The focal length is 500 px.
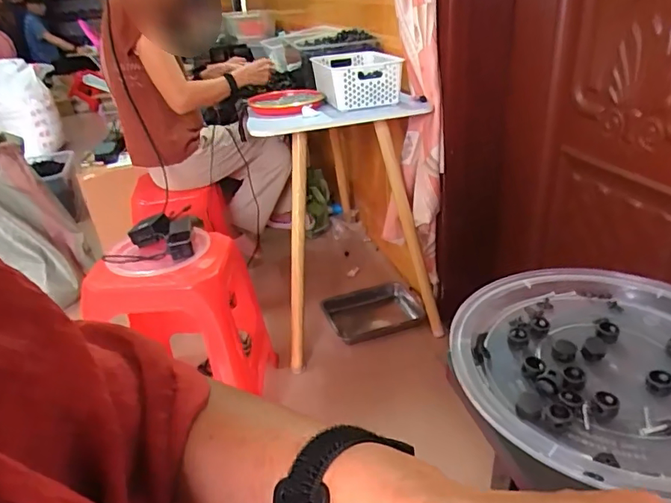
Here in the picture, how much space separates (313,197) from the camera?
2080mm

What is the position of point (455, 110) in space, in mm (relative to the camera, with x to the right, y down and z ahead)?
(400, -472, 1658)

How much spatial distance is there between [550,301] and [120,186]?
1567mm

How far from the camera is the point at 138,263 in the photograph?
1.131 metres

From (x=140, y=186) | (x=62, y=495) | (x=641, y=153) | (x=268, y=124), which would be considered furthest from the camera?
(x=140, y=186)

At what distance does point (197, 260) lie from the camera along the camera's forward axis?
3.738ft

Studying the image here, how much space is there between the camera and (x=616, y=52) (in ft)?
3.403

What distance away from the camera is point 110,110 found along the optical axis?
2.432 meters

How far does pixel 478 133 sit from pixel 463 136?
0.258 feet

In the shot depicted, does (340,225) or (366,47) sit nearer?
(366,47)

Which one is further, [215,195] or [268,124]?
[215,195]

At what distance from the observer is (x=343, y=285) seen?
1.905m

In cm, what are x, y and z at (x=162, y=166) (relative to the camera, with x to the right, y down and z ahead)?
(-49.6, -24.3, 142.6)

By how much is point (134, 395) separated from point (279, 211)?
1532 mm

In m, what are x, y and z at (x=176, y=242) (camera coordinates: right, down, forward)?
(-0.356, -0.019, 1.116)

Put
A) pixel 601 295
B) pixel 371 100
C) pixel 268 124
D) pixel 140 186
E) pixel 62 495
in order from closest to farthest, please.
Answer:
pixel 62 495
pixel 601 295
pixel 268 124
pixel 371 100
pixel 140 186

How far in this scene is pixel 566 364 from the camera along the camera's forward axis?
1.245 ft

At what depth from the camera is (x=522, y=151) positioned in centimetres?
176.6

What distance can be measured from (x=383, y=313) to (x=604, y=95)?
0.997m

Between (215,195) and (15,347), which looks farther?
(215,195)

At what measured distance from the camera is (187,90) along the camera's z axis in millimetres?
1326

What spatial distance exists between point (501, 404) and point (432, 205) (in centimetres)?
114.4

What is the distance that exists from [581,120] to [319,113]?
0.635 m
